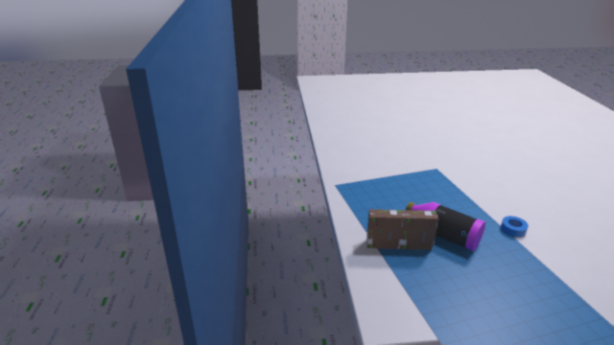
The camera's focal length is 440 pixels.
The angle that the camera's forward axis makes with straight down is 60°.
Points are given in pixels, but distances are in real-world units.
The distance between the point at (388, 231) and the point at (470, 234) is 17.2 cm.
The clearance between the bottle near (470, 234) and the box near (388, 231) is 0.8 cm.
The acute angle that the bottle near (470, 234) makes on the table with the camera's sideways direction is 39°.
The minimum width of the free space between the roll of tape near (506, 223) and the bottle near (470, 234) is 7.1 cm.
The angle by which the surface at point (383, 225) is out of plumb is 0°.
